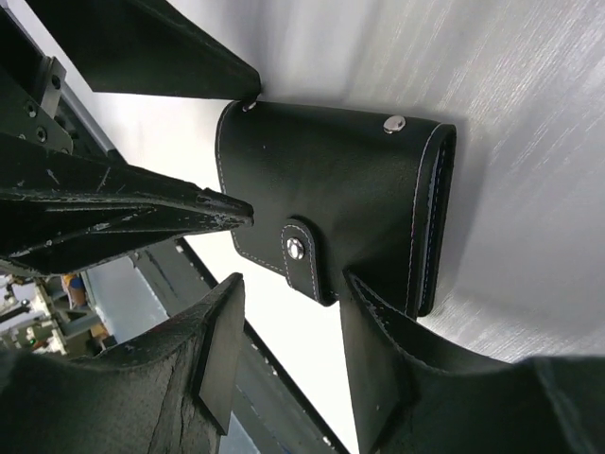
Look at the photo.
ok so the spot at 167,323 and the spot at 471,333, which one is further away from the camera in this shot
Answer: The spot at 471,333.
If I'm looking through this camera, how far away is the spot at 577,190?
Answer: 4 inches.
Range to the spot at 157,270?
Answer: 14 inches.
